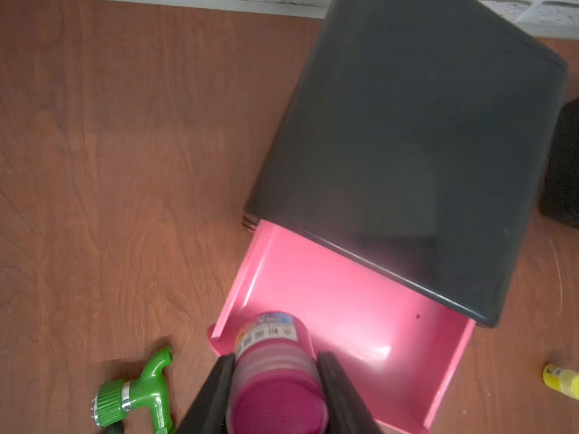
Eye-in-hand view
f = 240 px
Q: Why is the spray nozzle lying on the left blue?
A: It isn't blue; the nozzle-like object on the left is green.
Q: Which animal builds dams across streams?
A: The beaver
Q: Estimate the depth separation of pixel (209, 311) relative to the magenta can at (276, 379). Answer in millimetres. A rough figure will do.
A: Just about 238 millimeters.
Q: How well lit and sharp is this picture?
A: It's fairly evenly lit and reasonably clear, with a few soft reflections on the shiny surfaces.
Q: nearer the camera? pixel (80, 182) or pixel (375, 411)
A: Pixel (375, 411) is in front.
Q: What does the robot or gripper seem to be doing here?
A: It seems to be putting a container into a bin or lifting it out.
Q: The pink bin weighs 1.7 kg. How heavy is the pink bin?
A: 1.7 kg
